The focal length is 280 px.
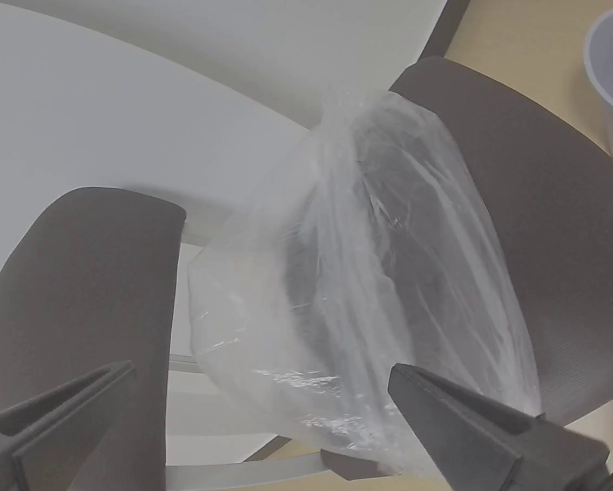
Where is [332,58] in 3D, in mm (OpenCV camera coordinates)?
(84, -493, 658)

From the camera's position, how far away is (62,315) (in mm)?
209

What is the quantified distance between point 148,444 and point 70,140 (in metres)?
0.408

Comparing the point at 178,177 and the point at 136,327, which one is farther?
the point at 178,177

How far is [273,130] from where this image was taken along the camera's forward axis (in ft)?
1.407

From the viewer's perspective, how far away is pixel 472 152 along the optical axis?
0.755ft

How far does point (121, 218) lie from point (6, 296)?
17.6cm

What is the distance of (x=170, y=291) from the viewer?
1.020 ft

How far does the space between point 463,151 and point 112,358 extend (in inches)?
15.24

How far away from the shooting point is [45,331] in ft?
0.623

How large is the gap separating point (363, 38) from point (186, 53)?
0.476 meters

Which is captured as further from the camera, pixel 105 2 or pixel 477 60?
pixel 477 60

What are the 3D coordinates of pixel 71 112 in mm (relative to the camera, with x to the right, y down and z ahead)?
(-327, -189, 282)

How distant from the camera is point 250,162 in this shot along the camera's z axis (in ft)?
1.460

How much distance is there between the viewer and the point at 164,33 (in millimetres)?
467

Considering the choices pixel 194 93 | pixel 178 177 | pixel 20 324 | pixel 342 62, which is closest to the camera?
pixel 20 324

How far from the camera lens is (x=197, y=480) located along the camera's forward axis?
0.206m

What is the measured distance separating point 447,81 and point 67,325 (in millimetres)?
474

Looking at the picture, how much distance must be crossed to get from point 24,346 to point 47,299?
54 mm

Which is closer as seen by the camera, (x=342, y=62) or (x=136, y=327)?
(x=136, y=327)

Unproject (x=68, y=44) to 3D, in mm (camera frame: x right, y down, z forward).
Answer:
(-309, -272, 233)

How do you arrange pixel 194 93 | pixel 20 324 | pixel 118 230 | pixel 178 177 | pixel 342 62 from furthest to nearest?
pixel 342 62 → pixel 178 177 → pixel 194 93 → pixel 118 230 → pixel 20 324

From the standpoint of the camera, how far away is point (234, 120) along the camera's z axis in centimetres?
39.5
